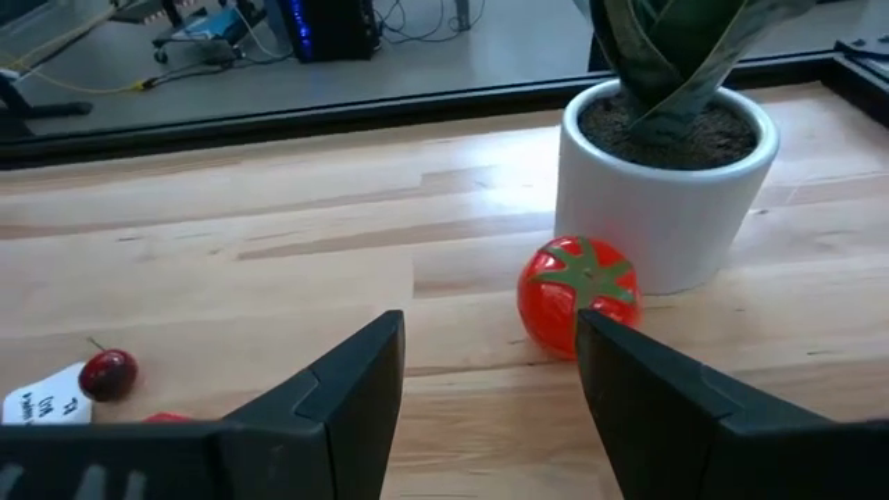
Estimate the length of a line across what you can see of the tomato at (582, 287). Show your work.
Real size ≈ 5.2 cm
Endpoints: (521, 319), (629, 264)
Apparent size = √((629 - 521)² + (319 - 264)²) = 121 px
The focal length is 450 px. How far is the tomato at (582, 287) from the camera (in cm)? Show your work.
Distance = focal length · real size / apparent size = 450 · 5.2 / 121 = 19.3 cm
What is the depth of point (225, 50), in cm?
287.2
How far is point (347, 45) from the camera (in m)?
2.610
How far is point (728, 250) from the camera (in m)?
0.251
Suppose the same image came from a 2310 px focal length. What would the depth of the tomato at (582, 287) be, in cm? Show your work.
Distance = focal length · real size / apparent size = 2310 · 5.2 / 121 = 99.3 cm
